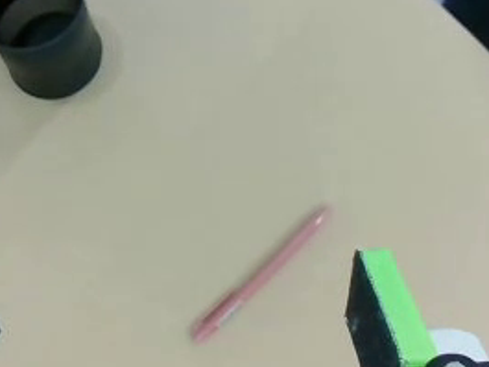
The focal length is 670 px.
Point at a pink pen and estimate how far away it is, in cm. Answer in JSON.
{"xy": [207, 325], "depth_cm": 46.8}
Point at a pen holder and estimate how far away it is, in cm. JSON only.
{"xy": [26, 2], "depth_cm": 53.0}
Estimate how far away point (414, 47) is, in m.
0.546
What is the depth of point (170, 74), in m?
0.551
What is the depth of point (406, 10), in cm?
55.9
